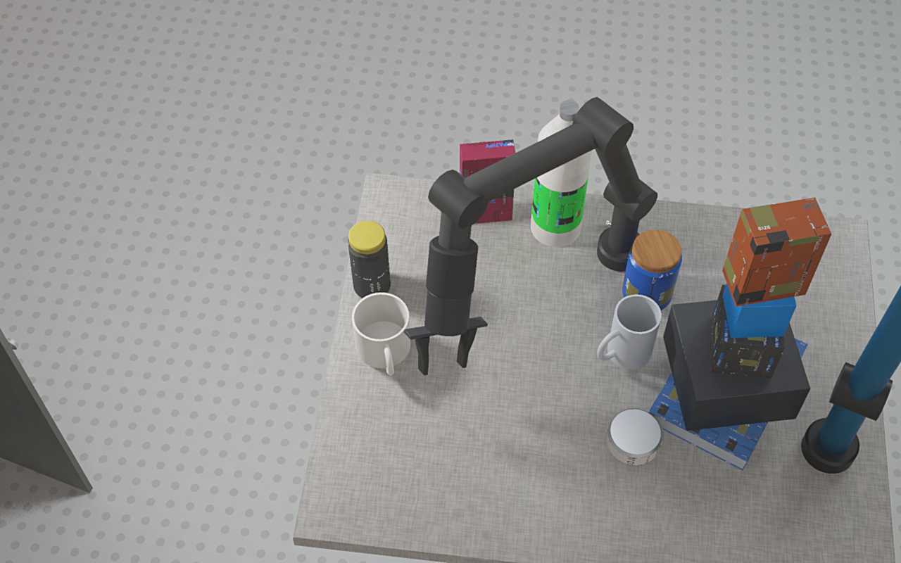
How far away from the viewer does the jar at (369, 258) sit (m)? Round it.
2.0
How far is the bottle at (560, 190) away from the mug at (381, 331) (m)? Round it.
0.4
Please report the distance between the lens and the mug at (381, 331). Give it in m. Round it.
2.1
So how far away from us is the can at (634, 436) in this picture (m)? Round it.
1.9
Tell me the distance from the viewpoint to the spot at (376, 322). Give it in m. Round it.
2.1
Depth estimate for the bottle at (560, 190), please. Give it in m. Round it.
2.0
